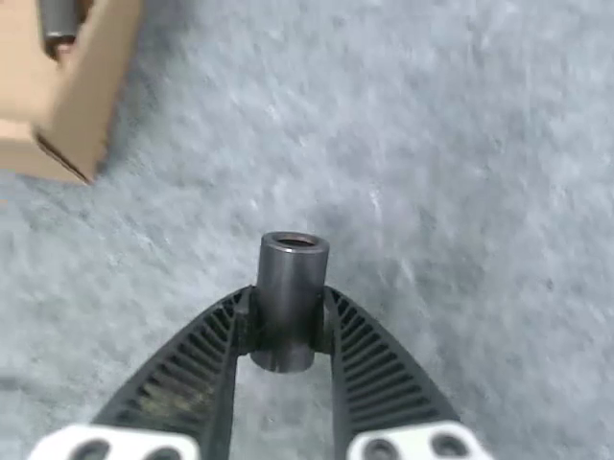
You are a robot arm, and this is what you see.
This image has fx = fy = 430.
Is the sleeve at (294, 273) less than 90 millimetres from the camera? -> No.
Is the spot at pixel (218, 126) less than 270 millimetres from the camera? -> Yes.
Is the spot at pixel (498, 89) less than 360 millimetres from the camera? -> Yes.
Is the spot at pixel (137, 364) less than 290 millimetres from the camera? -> Yes.
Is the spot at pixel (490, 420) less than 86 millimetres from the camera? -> No.
